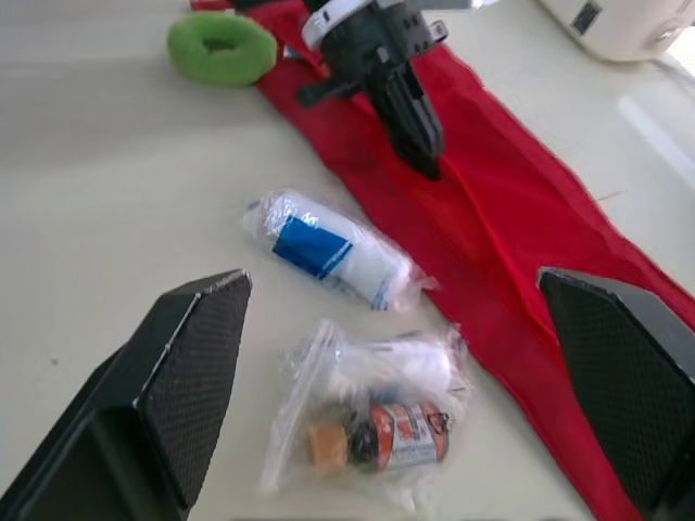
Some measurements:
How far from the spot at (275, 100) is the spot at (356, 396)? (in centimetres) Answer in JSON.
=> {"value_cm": 20.7}
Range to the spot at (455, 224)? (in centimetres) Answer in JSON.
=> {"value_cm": 27.5}
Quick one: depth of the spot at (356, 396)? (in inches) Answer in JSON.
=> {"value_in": 7.9}
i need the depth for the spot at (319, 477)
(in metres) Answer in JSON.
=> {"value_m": 0.183}
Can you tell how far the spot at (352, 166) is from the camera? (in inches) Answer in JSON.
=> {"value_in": 11.2}
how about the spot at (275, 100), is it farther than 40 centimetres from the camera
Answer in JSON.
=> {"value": false}
